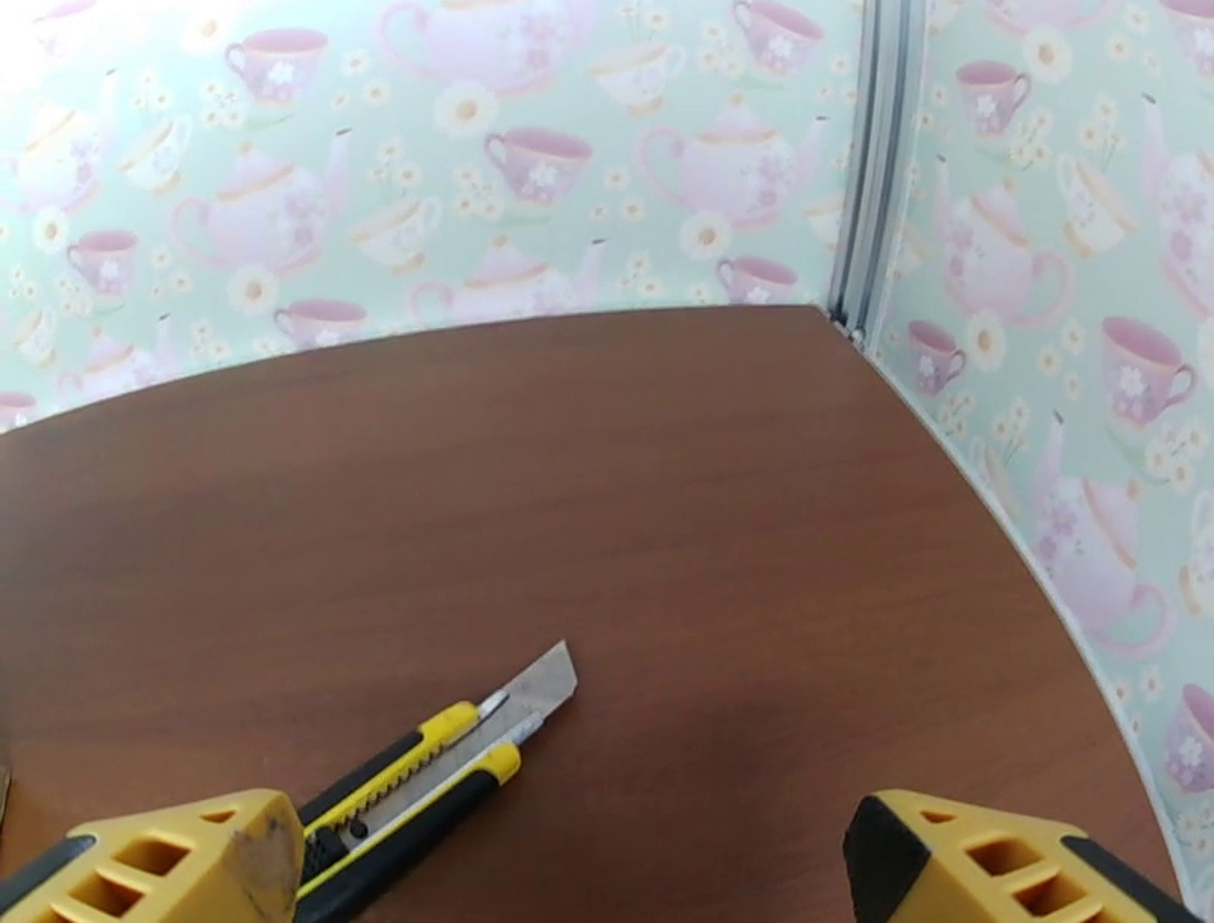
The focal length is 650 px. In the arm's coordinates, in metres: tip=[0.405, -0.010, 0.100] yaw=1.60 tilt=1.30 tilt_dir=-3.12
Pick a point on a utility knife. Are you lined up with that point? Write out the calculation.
Utility knife: pixel (425, 774)
Going straight down, the gripper lands at: (586, 921)
Gap right in the picture ≈ -0.049 m
Gap up in the picture ≈ 0.043 m
Picture right, in the arm's axes = (cos(yaw), sin(yaw)) = (cos(1.60), sin(1.60)) = (-0.029, 1.000)
Picture up, in the arm's axes = (-sin(yaw), cos(yaw)) = (-1.000, -0.029)
Move = gap right × picture right + gap up × picture up = -0.049 × (-0.029, 1.000) + 0.043 × (-1.000, -0.029) = (-0.042, -0.050) m
Target = tip + move = (0.405, -0.010) + (-0.042, -0.050) = (0.363, -0.060) m
Distance to move = √((-0.042)² + (-0.050)²) = 0.065 m
Lined up (within 0.02 m)? 0.065 ≥ 0.02, so no
